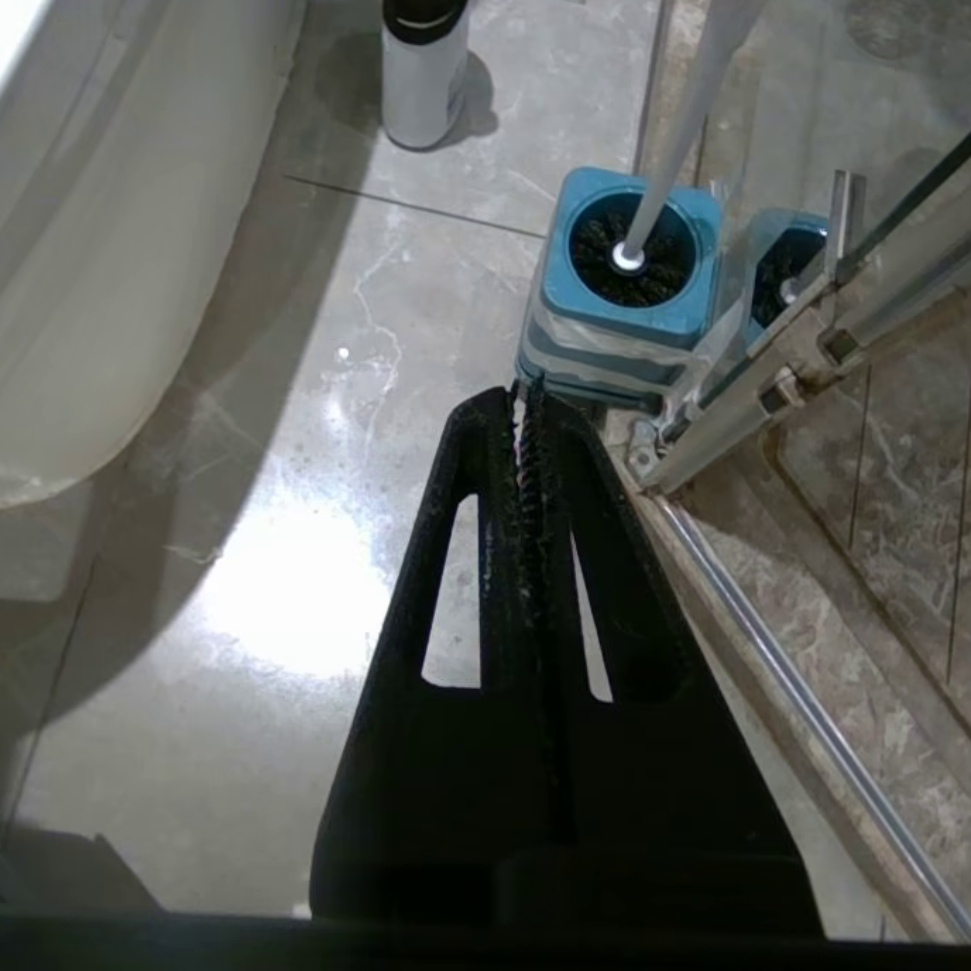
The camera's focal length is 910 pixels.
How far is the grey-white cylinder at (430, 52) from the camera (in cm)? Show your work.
True size ≈ 6.3 cm
Endpoints: (381, 52), (467, 52)
Apparent size = 467 − 381 = 86 px
Distance from the camera = focal length × true size / apparent size = 910 × 6.3 / 86 = 66.7 cm
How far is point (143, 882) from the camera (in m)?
0.61
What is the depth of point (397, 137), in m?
0.74
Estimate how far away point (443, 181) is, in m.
0.75
